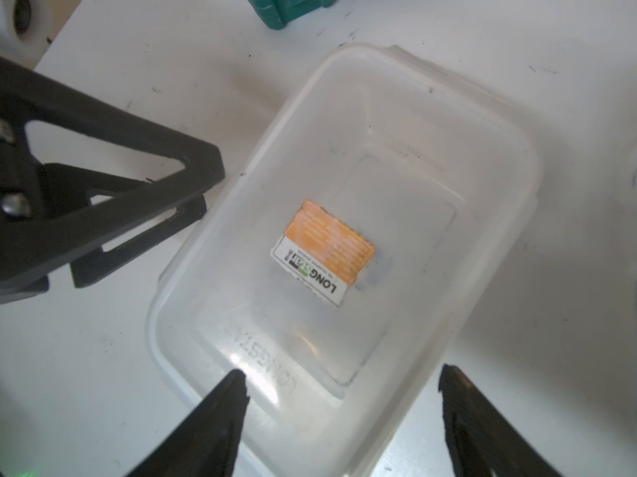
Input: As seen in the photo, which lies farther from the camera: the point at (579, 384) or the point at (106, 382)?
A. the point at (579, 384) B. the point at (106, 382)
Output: B
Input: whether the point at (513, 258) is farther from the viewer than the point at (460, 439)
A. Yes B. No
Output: A
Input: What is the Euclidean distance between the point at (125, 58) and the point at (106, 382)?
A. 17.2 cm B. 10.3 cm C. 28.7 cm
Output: C
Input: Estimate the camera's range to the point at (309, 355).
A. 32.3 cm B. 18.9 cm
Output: B
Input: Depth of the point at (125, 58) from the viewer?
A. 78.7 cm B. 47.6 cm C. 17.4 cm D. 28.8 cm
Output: D
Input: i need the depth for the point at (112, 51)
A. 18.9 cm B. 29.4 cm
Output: B
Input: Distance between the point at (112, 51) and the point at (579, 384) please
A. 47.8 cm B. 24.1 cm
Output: A
